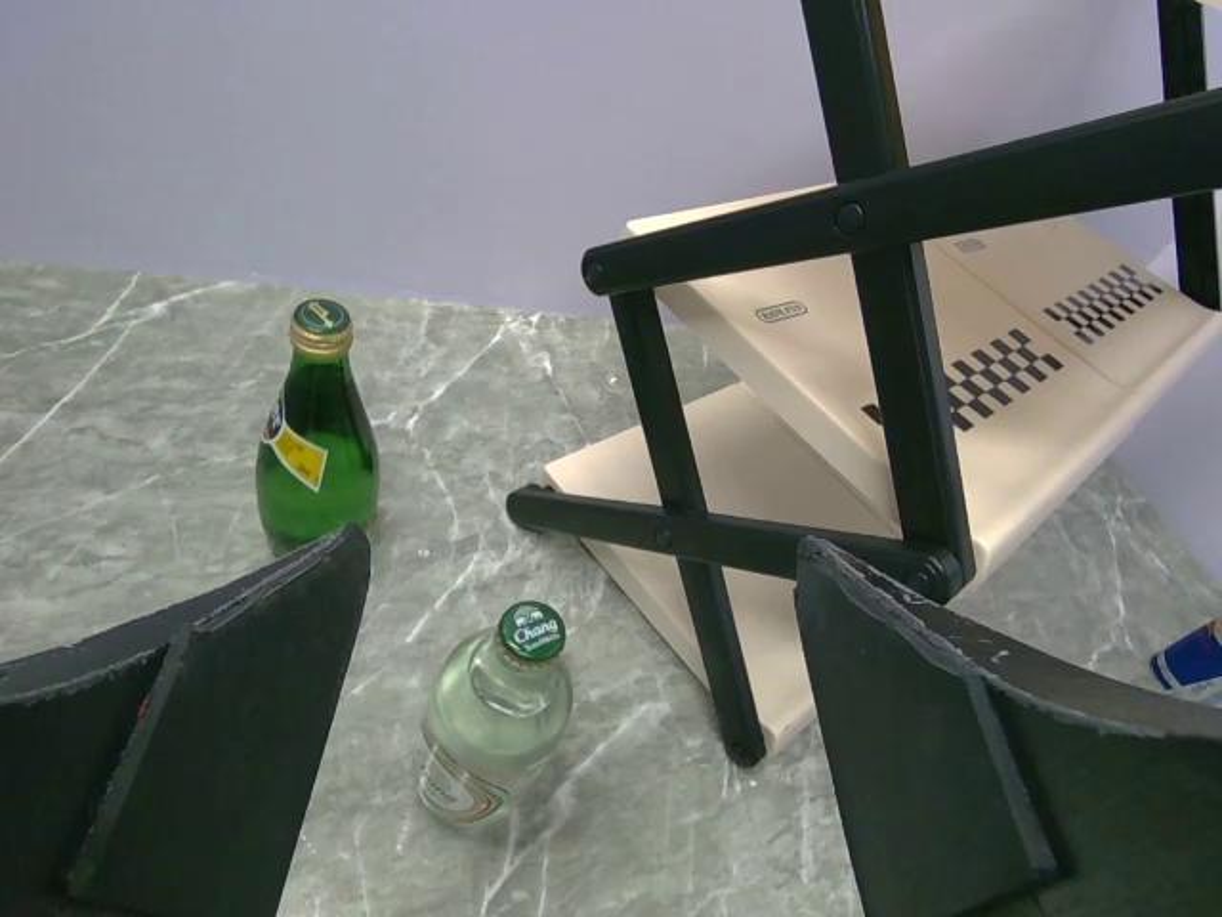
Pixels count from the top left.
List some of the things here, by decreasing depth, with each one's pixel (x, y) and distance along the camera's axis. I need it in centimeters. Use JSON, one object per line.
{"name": "blue can", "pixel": [1190, 667], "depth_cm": 60.2}
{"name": "green glass bottle", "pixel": [317, 451], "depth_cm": 38.8}
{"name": "clear glass bottle", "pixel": [501, 702], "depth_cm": 31.5}

